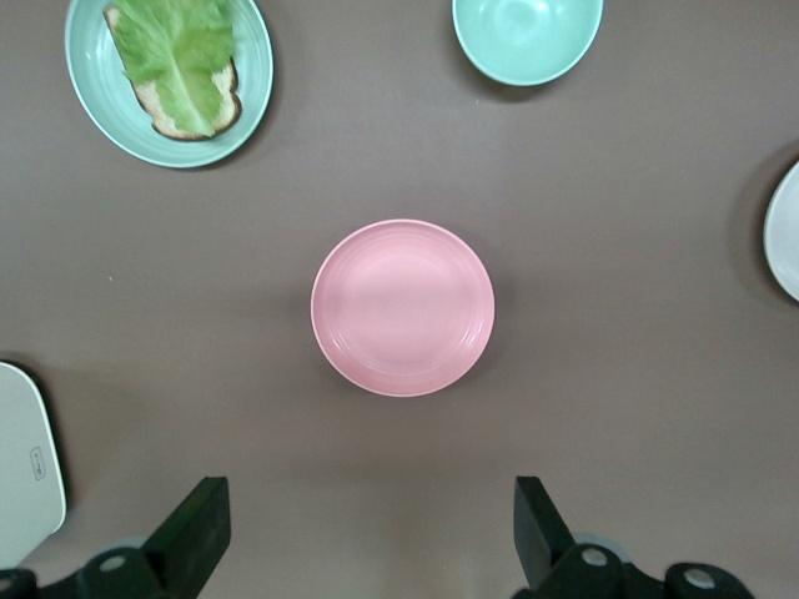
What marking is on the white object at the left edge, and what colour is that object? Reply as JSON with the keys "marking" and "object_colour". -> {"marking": "small rounded rectangular outline", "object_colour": "white"}
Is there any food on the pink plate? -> No, the pink plate is empty.
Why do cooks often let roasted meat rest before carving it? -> Resting helps the meat hold on to more of its juices when it is cut.
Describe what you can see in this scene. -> Several dishes are spread out on a plain grey-brown surface, seen from above, with a pink one in the middle. A slice of bread topped with a green leaf sits on a dish at the top left, and white items are partly visible at the left and right edges. Two dark gripper parts reach in from the bottom.
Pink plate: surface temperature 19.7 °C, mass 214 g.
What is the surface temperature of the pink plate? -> The surface temperature of the pink plate is 19.7 °C.
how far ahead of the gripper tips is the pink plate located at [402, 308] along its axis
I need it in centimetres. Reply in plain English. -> Roughly 38.6 cm ahead of the tips.
